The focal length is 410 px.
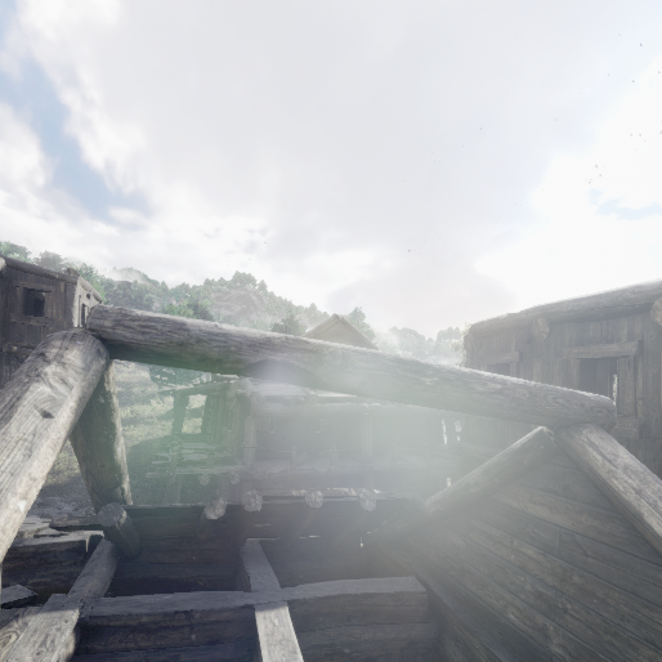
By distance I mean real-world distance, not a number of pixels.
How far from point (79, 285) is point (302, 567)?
14003 mm

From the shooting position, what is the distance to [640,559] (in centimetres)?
329

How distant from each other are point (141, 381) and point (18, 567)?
5117 cm

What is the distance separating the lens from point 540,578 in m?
4.16

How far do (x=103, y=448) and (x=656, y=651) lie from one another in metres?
5.20

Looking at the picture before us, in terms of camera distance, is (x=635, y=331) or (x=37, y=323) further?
(x=37, y=323)

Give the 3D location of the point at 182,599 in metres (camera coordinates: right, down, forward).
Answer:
(-1.80, 3.27, 4.89)

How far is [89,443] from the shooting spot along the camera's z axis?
4149 millimetres

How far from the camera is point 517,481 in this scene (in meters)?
4.75

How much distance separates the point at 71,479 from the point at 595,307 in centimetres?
2274

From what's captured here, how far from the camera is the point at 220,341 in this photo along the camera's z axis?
11.5ft

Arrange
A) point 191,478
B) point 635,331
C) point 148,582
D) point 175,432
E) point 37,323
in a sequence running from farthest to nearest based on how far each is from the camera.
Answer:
1. point 191,478
2. point 175,432
3. point 37,323
4. point 148,582
5. point 635,331

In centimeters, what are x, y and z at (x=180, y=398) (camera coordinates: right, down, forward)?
(-735, 341, 2026)

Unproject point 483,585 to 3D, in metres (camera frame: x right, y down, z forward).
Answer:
(1.88, 3.15, 4.90)

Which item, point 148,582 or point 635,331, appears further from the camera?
point 148,582

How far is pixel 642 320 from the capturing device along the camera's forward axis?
6.18m

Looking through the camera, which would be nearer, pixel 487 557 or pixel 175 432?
pixel 487 557

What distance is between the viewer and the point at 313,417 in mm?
15384

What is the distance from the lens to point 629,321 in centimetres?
637

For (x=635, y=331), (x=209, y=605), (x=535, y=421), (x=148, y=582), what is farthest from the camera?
(x=148, y=582)

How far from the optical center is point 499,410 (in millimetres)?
3972

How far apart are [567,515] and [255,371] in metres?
3.42

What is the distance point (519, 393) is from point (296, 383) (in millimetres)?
2184
